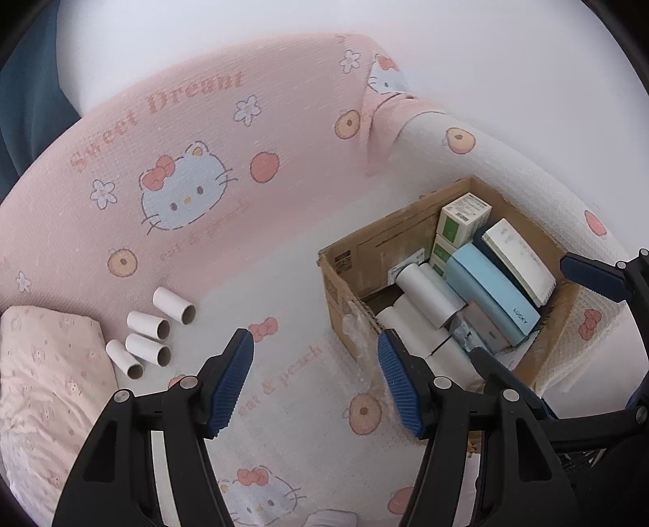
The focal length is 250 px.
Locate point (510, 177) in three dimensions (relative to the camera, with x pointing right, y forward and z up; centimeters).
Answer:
(28.2, 27.3, 13.9)

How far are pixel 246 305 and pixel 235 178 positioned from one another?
0.846 feet

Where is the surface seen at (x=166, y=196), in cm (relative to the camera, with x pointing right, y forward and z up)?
(-29.5, 39.5, 14.1)

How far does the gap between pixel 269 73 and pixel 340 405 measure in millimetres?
614

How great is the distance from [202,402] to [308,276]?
0.405m

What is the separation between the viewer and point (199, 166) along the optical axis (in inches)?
15.91

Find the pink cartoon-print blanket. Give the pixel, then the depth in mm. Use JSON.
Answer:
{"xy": [227, 170], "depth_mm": 450}

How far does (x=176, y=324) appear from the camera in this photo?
434 mm

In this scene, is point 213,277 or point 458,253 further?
point 213,277

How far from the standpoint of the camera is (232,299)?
458 mm

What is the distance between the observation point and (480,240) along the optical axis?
29.8cm

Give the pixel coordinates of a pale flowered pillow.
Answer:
[45, 377]

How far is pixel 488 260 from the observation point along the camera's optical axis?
11.35 inches

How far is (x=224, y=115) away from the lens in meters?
0.382

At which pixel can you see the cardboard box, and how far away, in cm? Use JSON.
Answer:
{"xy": [345, 292], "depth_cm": 24.4}

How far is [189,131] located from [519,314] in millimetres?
594

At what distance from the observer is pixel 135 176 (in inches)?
13.10

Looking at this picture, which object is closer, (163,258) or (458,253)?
(458,253)

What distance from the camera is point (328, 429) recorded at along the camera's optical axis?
0.310 m
